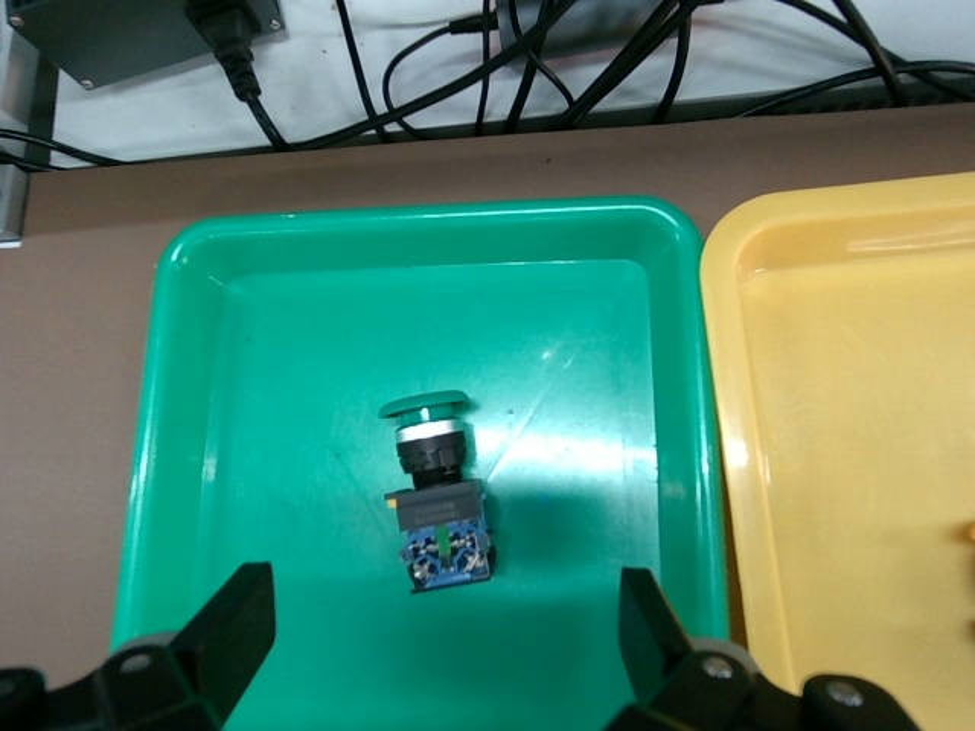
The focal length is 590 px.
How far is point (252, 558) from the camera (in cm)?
27.1
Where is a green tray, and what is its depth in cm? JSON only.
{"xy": [550, 308], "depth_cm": 28.0}
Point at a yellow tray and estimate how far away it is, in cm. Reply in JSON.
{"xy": [841, 288], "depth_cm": 26.5}
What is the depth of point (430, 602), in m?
0.26
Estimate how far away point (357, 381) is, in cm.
28.3
